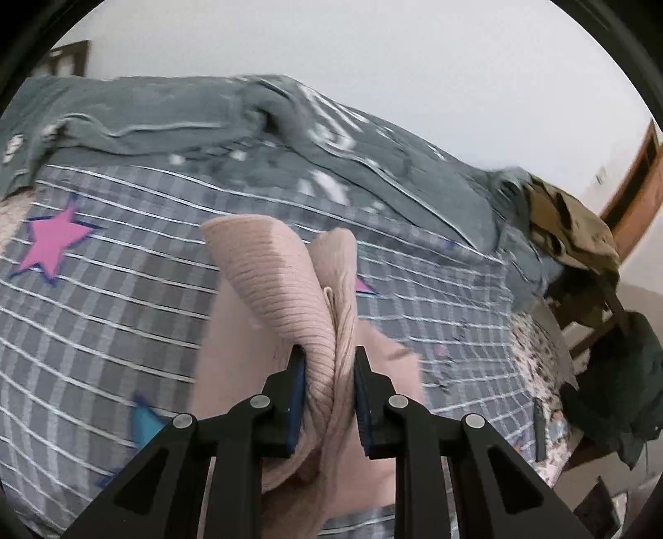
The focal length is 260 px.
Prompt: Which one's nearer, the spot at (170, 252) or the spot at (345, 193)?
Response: Looks like the spot at (170, 252).

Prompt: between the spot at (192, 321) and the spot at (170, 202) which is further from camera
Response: The more distant is the spot at (170, 202).

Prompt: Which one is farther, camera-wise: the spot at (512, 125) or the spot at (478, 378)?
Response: Probably the spot at (512, 125).

